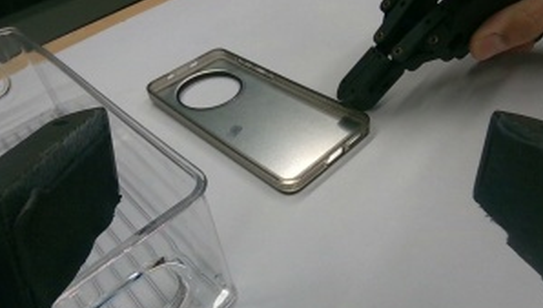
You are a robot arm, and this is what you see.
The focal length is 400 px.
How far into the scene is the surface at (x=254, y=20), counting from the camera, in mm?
420 mm
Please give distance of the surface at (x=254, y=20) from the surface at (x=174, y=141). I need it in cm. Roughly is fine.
20 cm
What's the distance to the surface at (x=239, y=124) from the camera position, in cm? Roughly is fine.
28 cm
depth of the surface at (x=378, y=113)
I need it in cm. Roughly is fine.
27 cm
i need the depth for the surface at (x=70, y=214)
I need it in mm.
77 mm
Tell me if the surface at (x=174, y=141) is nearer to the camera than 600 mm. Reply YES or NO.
YES
